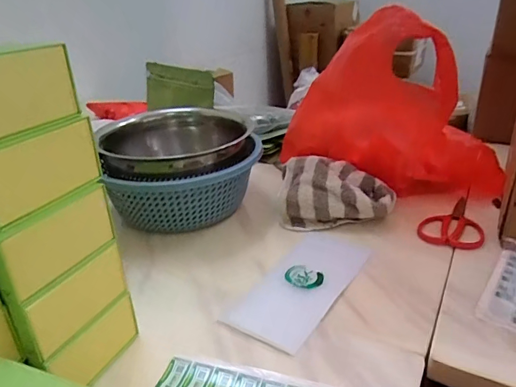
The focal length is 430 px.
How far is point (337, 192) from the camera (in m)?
0.711
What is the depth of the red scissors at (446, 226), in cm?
74.4
